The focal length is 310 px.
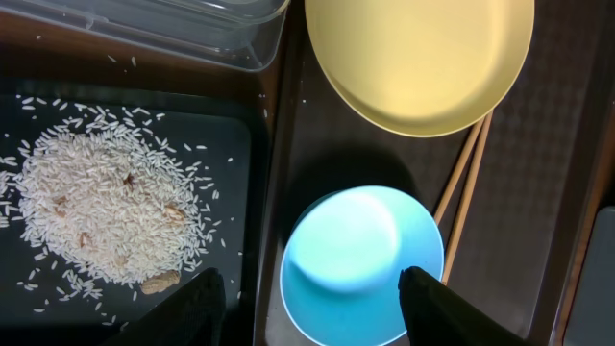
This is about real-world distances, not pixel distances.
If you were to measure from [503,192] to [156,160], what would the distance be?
0.970 ft

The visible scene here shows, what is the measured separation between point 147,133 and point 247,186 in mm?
78

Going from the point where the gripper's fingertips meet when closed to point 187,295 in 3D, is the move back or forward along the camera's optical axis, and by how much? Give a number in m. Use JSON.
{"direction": "back", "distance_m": 0.021}

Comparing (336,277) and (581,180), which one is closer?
(336,277)

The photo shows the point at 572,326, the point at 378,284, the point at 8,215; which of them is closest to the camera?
the point at 8,215

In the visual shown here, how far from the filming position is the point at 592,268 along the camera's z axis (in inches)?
12.41

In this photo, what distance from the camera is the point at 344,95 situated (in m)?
0.23

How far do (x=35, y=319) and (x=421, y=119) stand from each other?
32.1 centimetres

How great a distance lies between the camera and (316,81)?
0.23 meters

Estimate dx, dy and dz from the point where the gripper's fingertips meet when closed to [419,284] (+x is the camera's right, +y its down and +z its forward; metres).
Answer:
(0.030, -0.004, -0.012)

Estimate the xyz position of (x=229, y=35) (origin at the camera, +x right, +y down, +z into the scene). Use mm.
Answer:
(-56, -96, 214)

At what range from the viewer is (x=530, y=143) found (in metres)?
0.29

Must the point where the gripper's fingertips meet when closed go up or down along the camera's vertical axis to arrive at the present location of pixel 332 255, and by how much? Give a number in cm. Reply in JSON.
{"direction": "down", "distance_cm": 3.3}

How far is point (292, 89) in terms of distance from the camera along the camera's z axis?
0.23 meters

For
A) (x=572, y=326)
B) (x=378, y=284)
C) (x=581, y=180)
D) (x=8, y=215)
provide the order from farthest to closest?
(x=572, y=326) > (x=581, y=180) > (x=378, y=284) > (x=8, y=215)

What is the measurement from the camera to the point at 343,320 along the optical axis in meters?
0.25

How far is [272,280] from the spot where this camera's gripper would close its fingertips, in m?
0.17

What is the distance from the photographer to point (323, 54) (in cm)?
23.1

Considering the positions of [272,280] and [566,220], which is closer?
[272,280]

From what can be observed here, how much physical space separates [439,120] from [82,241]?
0.28m

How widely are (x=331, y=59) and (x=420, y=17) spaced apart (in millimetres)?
81

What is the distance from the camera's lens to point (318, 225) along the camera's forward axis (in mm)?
249

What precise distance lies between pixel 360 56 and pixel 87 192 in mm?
217

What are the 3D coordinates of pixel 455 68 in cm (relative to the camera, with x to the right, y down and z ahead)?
(12.0, -8.7, 25.7)

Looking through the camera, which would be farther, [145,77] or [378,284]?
[378,284]

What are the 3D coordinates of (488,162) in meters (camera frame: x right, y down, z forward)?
(0.161, -0.010, 0.279)

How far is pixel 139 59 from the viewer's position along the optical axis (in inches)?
8.20
